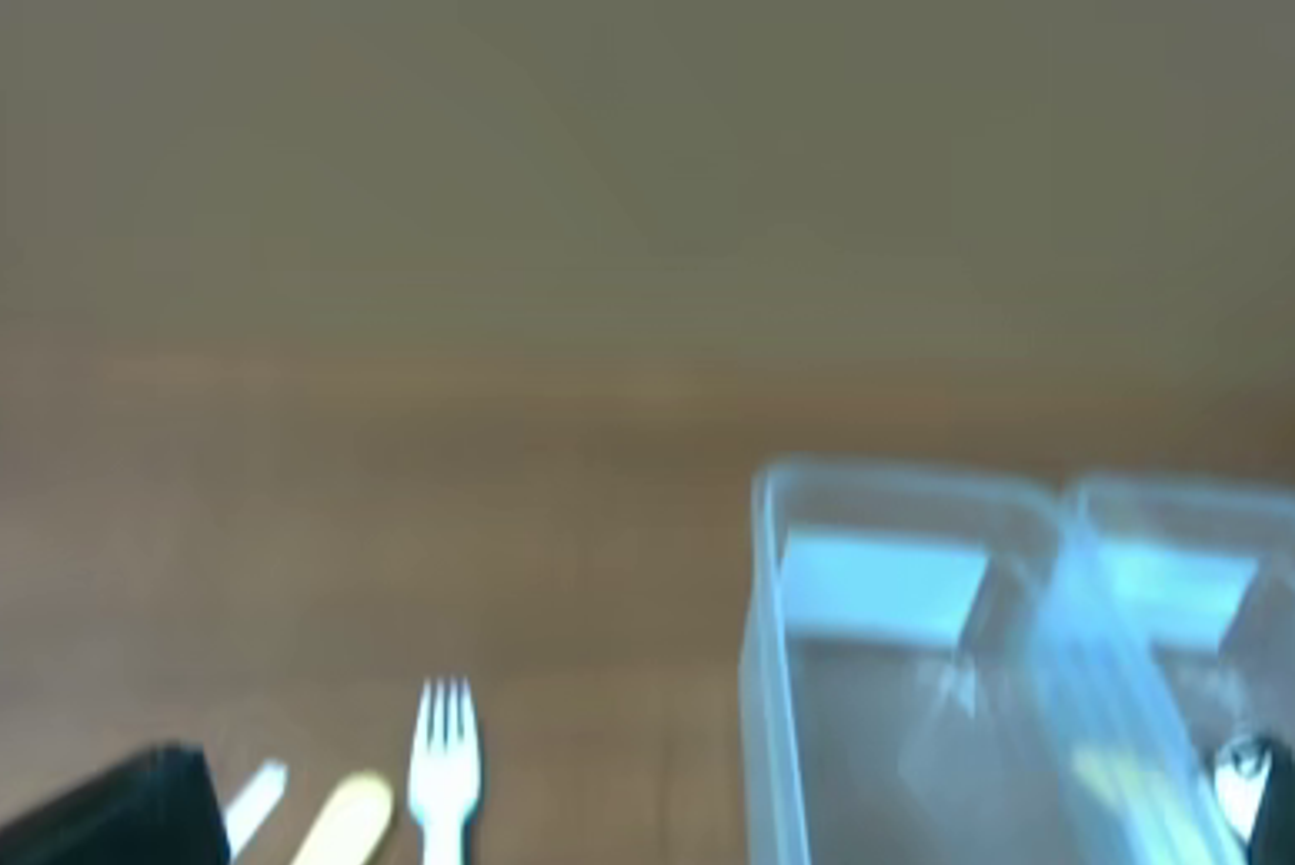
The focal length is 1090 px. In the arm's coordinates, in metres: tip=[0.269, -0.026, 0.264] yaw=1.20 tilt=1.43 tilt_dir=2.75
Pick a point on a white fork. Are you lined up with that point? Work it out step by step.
White fork: pixel (445, 739)
Going straight down, the gripper lands: below the picture
Offset right in the picture ≈ -0.072 m
Offset up in the picture ≈ 0.216 m
Picture right, in the arm's axes = (cos(yaw), sin(yaw)) = (cos(1.20), sin(1.20)) = (0.362, 0.932)
Picture up, in the arm's axes = (-sin(yaw), cos(yaw)) = (-0.932, 0.362)
Move = offset right × picture right + offset up × picture up = -0.072 × (0.362, 0.932) + 0.216 × (-0.932, 0.362) = (-0.227, 0.011) m
Goal = tip + move = (0.269, -0.026) + (-0.227, 0.011) = (0.042, -0.015) m
Length of the move = √((-0.227)² + 0.011²) = 0.227 m
Lined up (within 0.02 m)? 0.227 ≥ 0.02, so no
